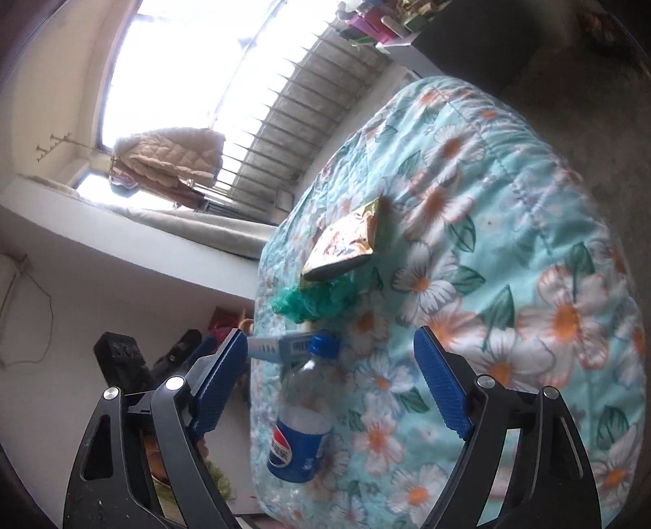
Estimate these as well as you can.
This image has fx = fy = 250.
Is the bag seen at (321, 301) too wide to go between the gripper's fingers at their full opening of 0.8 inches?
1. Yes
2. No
1

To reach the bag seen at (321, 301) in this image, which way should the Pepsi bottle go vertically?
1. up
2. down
1

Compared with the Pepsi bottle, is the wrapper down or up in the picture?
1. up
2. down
1

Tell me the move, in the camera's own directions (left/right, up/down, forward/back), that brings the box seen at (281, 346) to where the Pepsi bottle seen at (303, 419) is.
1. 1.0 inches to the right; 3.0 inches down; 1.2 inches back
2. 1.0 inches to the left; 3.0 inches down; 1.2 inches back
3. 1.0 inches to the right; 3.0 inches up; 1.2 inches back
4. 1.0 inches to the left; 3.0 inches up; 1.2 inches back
1

